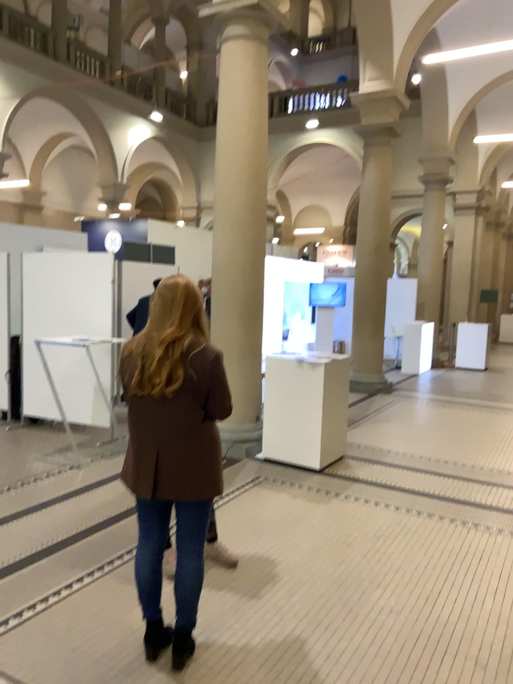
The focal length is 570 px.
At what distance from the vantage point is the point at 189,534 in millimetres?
2395

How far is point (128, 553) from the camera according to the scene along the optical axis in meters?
3.44

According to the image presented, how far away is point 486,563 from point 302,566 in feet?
3.70

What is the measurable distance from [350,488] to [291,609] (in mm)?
1852

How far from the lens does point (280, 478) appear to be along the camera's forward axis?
4.86 metres

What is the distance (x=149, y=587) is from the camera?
2445 mm

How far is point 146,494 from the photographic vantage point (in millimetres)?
2342

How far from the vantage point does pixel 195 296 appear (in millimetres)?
2367

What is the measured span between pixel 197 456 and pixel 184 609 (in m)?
0.67

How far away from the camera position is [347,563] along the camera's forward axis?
11.1 ft

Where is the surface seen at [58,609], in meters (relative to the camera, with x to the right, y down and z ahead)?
(-0.98, 1.33, 2.81)

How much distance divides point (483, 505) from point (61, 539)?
306 centimetres

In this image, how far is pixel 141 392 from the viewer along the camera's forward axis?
2307 mm

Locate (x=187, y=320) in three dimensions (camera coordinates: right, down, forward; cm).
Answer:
(-29, -8, 233)

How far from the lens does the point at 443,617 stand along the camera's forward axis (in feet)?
9.40

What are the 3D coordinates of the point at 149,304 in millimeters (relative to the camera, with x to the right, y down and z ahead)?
(-451, -148, 2381)

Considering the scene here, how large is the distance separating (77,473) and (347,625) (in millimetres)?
2995

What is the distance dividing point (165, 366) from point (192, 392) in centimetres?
15
